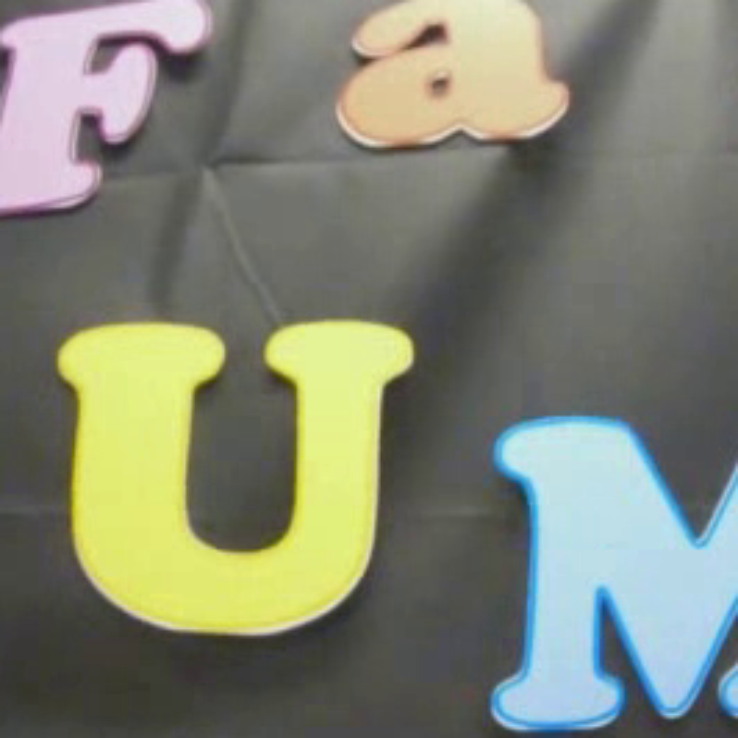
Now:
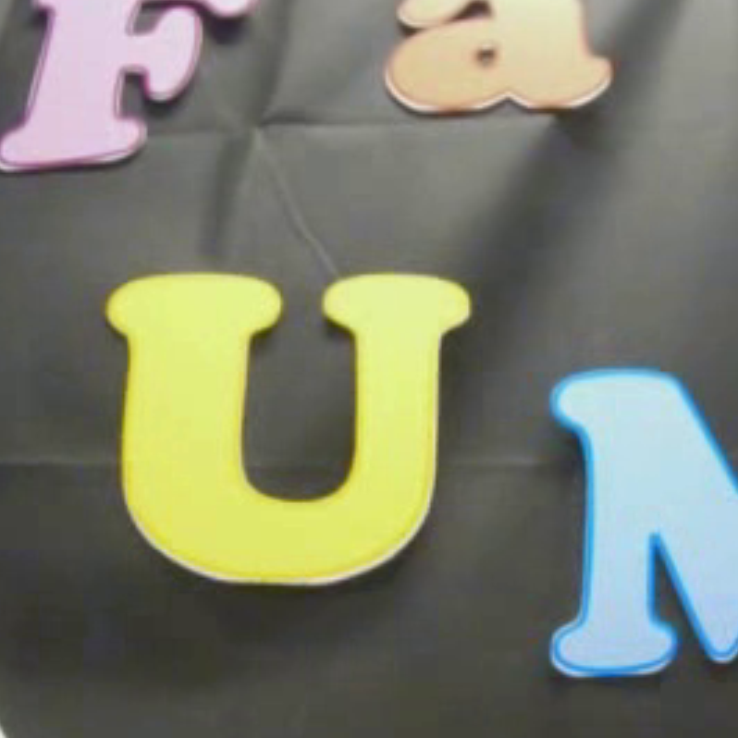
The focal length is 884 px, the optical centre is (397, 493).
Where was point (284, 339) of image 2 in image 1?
[227, 390]
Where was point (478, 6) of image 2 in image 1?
[434, 32]
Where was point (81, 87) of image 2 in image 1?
[39, 130]
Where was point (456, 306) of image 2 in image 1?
[399, 353]
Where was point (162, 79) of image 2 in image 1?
[116, 119]
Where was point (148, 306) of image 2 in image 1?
[96, 357]
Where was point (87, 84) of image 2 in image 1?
[44, 127]
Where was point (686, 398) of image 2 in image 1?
[639, 445]
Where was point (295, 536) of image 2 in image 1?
[238, 587]
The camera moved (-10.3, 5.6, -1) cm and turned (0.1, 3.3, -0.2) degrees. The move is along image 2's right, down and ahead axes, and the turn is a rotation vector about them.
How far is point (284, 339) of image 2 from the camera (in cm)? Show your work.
In image 1: (227, 390)
Lens distortion: too large to triangulate
Estimated depth ~ 88.7 cm
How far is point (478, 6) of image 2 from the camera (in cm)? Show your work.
In image 1: (434, 32)
Lens distortion: too large to triangulate
Estimated depth ~ 95.0 cm
